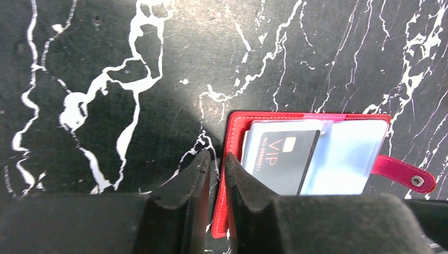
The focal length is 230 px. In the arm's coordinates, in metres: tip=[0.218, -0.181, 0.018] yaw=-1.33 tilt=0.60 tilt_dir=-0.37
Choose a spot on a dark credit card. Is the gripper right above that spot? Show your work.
Dark credit card: at (287, 147)
Spot straight below the gripper: (214, 153)
Error right in the picture ≈ 0.050 m
Error up in the picture ≈ 0.001 m
Picture right, in the arm's axes = (cos(yaw), sin(yaw)) = (cos(-1.33), sin(-1.33)) = (0.238, -0.971)
Picture up, in the arm's axes = (-sin(yaw), cos(yaw)) = (0.971, 0.238)
Move = error right * picture right + error up * picture up = 0.050 * (0.238, -0.971) + 0.001 * (0.971, 0.238) = (0.013, -0.048) m
New position = tip + move = (0.218, -0.181) + (0.013, -0.048) = (0.231, -0.229) m
Distance to move = sqrt(0.013^2 + (-0.048)^2) = 0.050 m
Lined up (within 0.02 m)? 0.050 >= 0.02, so no
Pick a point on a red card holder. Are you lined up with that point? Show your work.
Red card holder: at (392, 169)
Spot straight below the gripper: (214, 153)
Error right in the picture ≈ 0.176 m
Error up in the picture ≈ -0.043 m
Picture right, in the arm's axes = (cos(yaw), sin(yaw)) = (cos(-1.33), sin(-1.33)) = (0.238, -0.971)
Picture up, in the arm's axes = (-sin(yaw), cos(yaw)) = (0.971, 0.238)
Move = error right * picture right + error up * picture up = 0.176 * (0.238, -0.971) + (-0.043) * (0.971, 0.238) = (0.000, -0.181) m
New position = tip + move = (0.218, -0.181) + (0.000, -0.181) = (0.218, -0.362) m
Distance to move = sqrt(0.000^2 + (-0.181)^2) = 0.181 m
Lined up (within 0.02 m)? 0.181 >= 0.02, so no
